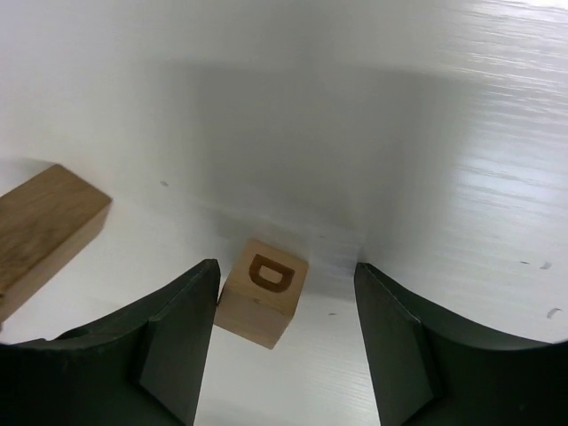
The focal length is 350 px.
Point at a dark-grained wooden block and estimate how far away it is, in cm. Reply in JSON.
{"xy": [54, 213], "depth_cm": 14.4}
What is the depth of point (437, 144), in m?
0.109
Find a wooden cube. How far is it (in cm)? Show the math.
Location: (264, 281)
Edge pixels: (242, 336), (280, 251)
Size in the image = sqrt((280 - 242)^2 + (336 - 251)^2) = 93 px
True size ≈ 3.8 cm
Distance from the camera = focal length * true size / size in the image = 350 * 3.8 / 93 = 14.3 cm
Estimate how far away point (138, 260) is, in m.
0.187
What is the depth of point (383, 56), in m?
0.098
